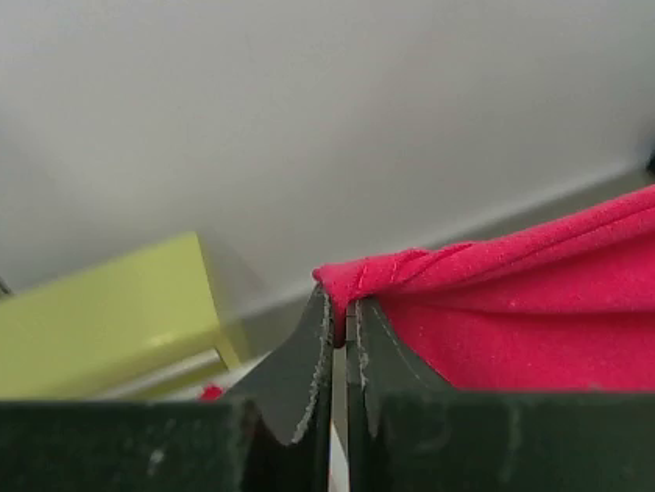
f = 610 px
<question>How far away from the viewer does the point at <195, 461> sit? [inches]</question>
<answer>1.3 inches</answer>
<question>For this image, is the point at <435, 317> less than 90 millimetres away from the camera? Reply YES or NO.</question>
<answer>NO</answer>
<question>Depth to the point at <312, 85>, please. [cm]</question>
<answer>72.0 centimetres</answer>
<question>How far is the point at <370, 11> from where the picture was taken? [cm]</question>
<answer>68.3 centimetres</answer>
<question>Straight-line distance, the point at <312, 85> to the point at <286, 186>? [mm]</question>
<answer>142 millimetres</answer>
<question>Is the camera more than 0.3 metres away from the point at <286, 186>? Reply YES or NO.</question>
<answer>YES</answer>
